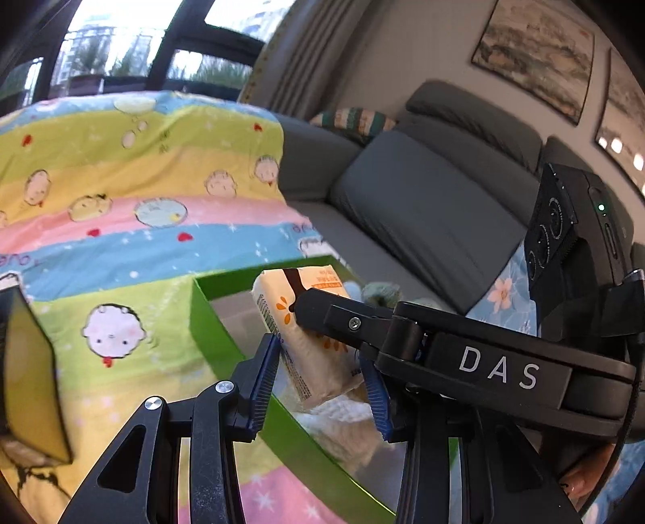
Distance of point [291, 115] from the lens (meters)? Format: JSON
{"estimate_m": 0.957}
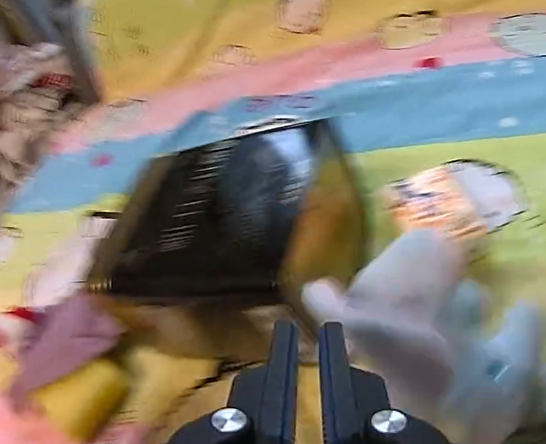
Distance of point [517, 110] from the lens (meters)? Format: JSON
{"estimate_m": 0.325}
